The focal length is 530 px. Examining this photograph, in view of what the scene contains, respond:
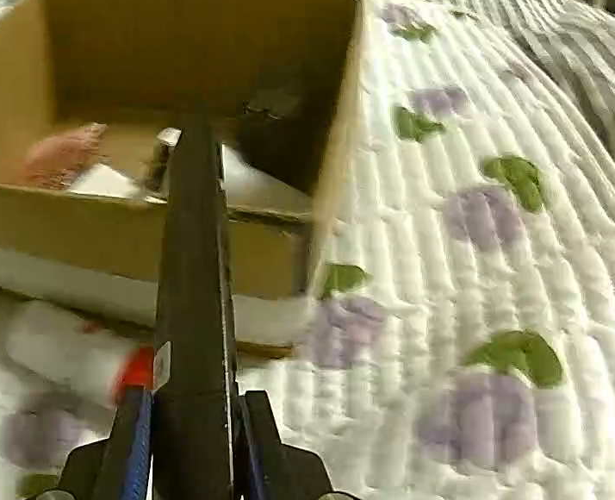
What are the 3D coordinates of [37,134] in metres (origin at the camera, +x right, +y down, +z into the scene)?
(-0.192, -0.087, 0.343)

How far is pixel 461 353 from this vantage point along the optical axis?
0.730ft

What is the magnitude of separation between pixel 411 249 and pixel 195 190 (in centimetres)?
16.5

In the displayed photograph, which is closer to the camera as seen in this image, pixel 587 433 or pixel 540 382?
pixel 587 433

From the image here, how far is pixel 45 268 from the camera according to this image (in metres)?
0.23

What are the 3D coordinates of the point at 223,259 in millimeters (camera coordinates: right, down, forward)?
(-22, 2, 137)

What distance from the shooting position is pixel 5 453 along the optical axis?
8.31 inches

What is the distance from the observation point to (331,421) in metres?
0.24

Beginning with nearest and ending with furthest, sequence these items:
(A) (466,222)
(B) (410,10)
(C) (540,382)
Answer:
(C) (540,382) → (A) (466,222) → (B) (410,10)

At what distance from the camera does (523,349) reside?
196mm

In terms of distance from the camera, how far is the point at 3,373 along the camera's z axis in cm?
24.0

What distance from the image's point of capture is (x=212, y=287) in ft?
0.41

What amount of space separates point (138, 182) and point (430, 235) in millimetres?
184

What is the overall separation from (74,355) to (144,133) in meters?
0.18

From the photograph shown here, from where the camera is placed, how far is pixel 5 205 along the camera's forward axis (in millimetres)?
194

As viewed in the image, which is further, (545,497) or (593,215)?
(593,215)

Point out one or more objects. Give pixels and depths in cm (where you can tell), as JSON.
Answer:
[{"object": "cardboard box", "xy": [108, 225], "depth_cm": 19.1}, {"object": "red cap", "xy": [134, 373]}]

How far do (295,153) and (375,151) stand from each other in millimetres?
71
